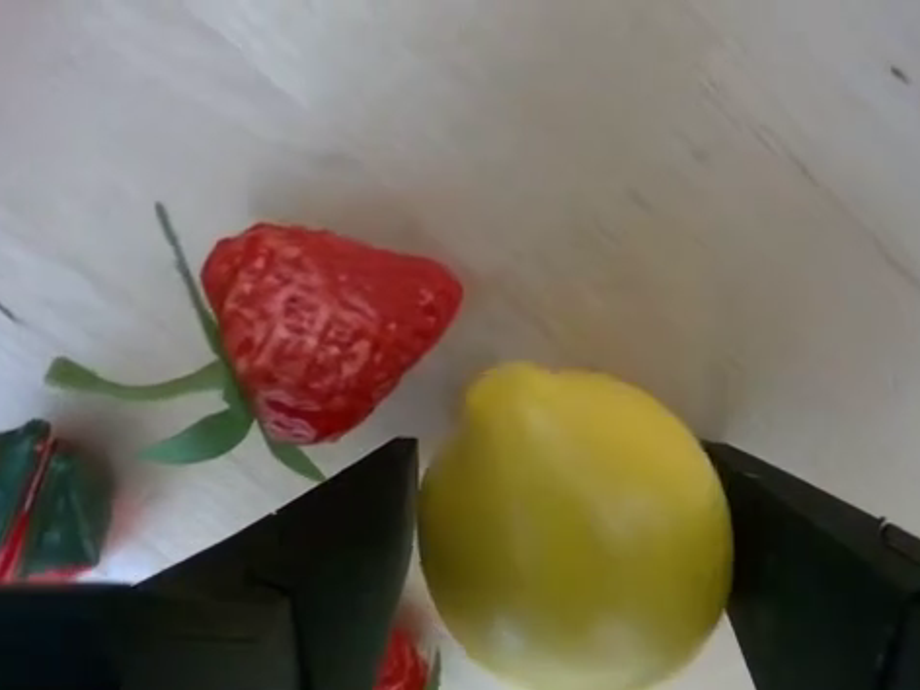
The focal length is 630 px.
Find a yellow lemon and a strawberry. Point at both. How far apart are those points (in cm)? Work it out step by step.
Yellow lemon: at (577, 527), depth ≈ 7.6 cm
Strawberry: at (326, 326), depth ≈ 8.2 cm
Difference in the image plane ≈ 4.0 cm
Depth difference = 8.2 − 7.6 = 0.6 cm
Straight-line distance = √(difference in the image plane² + depth difference²) = √(4.0² + 0.6²) = 4.0 cm
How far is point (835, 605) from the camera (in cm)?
6.7
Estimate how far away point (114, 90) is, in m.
0.095
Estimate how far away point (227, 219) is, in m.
0.101
